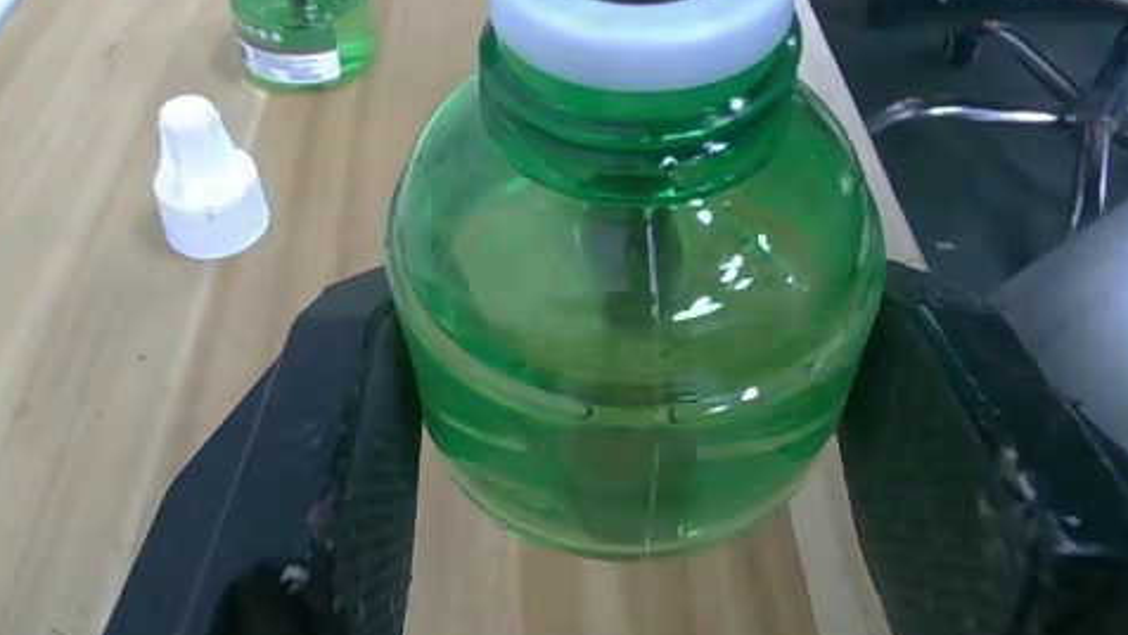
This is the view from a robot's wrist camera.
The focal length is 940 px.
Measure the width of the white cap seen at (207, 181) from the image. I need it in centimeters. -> Close to 2.5 cm.
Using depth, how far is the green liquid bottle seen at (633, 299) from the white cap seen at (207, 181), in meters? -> approx 0.184 m
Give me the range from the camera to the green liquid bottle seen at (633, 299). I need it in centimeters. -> I'd estimate 6.9 cm.
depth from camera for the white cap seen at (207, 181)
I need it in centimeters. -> The camera is 23.0 cm from the white cap seen at (207, 181).
